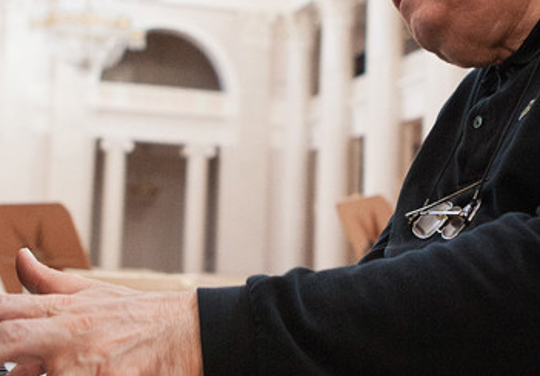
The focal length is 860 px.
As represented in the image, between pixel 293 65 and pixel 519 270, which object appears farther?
pixel 293 65

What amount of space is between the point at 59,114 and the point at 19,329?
15.3m

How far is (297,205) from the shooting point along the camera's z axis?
1632 centimetres

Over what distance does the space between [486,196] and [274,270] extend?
16.0 meters

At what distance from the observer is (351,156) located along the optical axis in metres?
15.4

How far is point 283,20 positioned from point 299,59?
0.90 m

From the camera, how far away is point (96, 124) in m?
15.9

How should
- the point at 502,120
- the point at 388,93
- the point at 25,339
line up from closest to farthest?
1. the point at 25,339
2. the point at 502,120
3. the point at 388,93

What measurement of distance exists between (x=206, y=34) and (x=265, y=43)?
115 centimetres

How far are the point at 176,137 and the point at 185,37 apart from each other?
83.9 inches

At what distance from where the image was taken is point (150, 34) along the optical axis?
1835 centimetres

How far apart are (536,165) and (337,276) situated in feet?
1.20

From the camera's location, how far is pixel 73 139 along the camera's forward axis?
15521mm

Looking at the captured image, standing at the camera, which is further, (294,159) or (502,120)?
(294,159)

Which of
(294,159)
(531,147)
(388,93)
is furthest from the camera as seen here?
(294,159)

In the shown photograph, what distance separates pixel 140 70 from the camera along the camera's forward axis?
18.4 m

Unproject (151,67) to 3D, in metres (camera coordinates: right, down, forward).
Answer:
(-2.53, -2.58, 18.48)

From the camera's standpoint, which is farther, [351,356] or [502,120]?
[502,120]

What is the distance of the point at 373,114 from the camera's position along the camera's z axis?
1325 centimetres

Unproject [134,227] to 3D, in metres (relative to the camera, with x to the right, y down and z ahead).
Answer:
(-3.16, 0.91, 20.10)

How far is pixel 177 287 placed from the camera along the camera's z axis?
17.6ft

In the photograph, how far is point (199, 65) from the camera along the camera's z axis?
1879cm

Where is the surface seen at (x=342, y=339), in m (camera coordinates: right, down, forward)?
(0.05, 0.11, 0.65)
